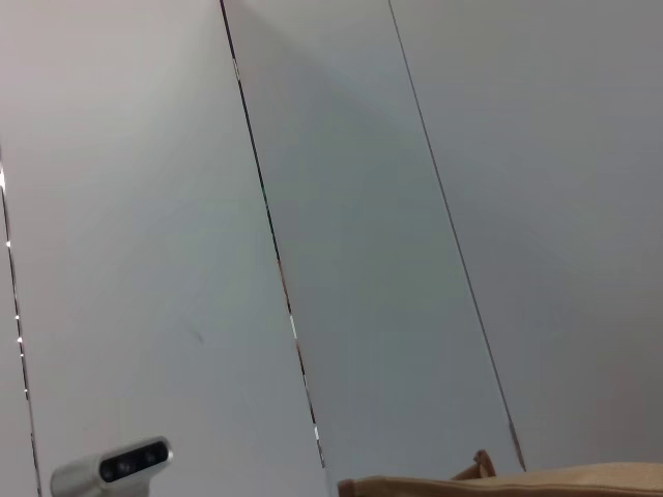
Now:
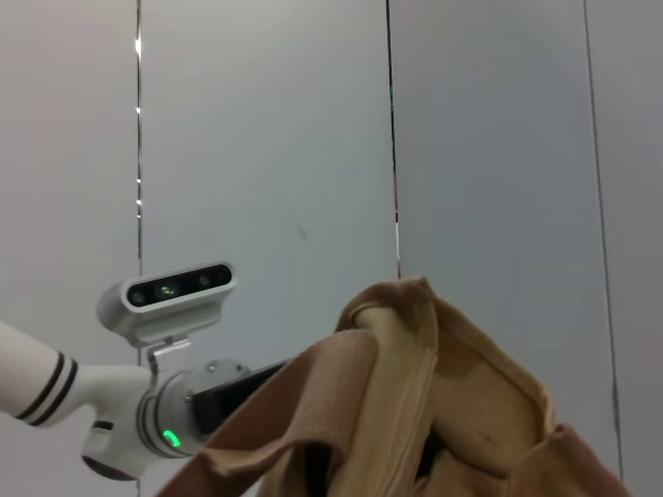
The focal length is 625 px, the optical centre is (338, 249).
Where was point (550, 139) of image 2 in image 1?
[409, 211]
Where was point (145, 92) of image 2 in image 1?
[13, 225]
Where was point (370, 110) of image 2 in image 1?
[245, 210]
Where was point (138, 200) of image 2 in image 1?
[19, 338]
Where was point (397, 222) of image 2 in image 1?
[290, 312]
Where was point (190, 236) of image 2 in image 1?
[79, 364]
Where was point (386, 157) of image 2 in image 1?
[269, 251]
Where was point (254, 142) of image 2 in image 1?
[134, 258]
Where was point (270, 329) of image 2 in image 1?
[179, 444]
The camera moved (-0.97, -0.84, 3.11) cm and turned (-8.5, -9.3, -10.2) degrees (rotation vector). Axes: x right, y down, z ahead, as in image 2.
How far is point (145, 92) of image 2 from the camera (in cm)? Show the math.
In image 1: (13, 225)
Lens distortion: small
With the camera's turn undone = (13, 225) rotated by (8.5, 9.3, 10.2) degrees = (144, 90)
Parallax in y = 90 - 92 = -2 px, too small to triangulate
Depth: about 85.5 cm
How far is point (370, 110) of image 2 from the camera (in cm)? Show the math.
In image 1: (245, 210)
Lens distortion: small
With the camera's turn undone = (245, 210) rotated by (8.5, 9.3, 10.2) degrees = (363, 109)
Parallax in x = 363 - 370 = -7 px, too small to triangulate
Depth: about 99.4 cm
